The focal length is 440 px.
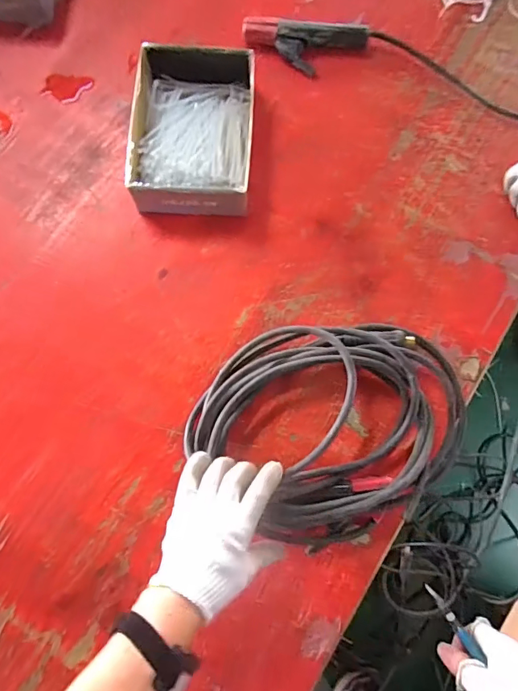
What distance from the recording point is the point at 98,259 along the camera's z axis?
26.39 inches

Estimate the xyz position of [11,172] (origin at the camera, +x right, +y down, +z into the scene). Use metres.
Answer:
(-0.394, -0.275, 0.699)

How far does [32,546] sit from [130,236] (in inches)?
17.97

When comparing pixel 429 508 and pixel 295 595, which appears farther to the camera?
pixel 429 508

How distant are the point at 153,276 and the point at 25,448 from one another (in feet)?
0.99

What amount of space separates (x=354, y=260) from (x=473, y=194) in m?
0.22

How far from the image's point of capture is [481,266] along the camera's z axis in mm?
669

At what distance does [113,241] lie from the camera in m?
0.68

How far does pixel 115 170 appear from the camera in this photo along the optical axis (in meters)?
0.70

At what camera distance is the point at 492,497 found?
1333 millimetres

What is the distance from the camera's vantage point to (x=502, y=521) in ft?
4.35

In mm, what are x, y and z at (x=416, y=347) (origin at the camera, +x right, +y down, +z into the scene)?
(225, 3, 626)

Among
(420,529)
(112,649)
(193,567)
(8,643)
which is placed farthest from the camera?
(420,529)

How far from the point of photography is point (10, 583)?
0.57 m

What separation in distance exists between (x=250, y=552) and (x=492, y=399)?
115.1cm

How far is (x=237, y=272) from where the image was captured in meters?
0.66

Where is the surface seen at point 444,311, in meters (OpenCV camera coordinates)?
(0.277, -0.051, 0.657)

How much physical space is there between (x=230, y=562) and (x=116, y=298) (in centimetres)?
39.4

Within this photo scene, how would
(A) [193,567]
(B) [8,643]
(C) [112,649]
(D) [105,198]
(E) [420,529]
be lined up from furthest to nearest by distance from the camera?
(E) [420,529]
(D) [105,198]
(B) [8,643]
(A) [193,567]
(C) [112,649]

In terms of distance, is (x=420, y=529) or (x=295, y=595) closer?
(x=295, y=595)

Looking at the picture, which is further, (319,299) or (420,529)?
(420,529)

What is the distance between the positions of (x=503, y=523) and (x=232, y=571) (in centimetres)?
118.5

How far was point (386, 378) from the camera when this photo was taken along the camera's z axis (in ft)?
1.97
